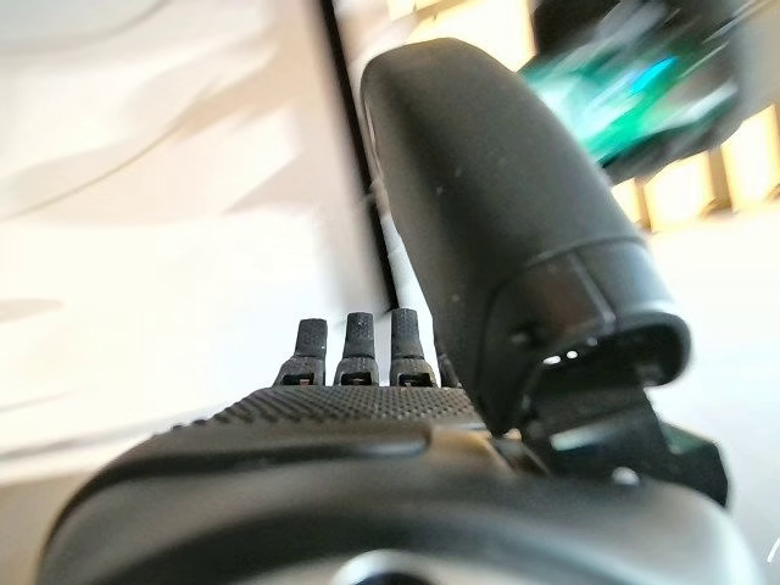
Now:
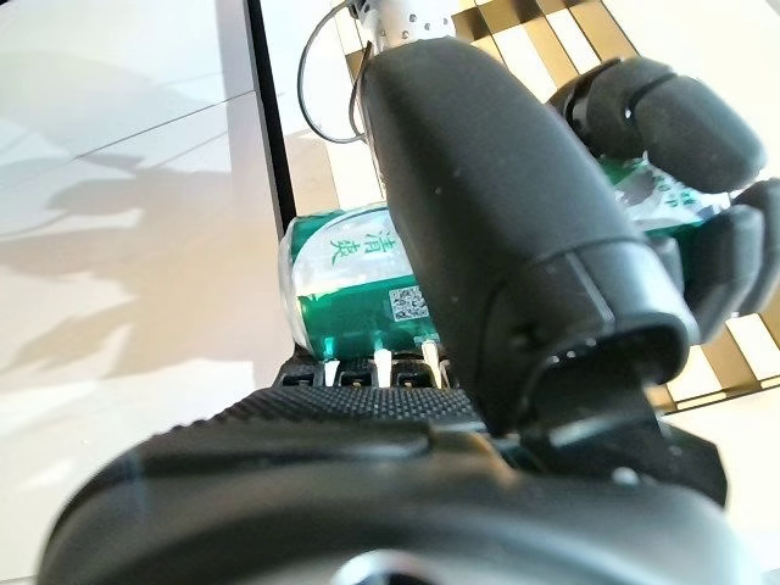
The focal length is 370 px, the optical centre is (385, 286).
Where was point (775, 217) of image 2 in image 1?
out of view
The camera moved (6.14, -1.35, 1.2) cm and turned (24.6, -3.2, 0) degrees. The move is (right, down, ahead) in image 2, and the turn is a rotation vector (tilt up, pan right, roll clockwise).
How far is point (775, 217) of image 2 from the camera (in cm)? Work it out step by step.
Same point in image 1: out of view, so can't triangulate
Depth by eye ≈ 11.8 cm
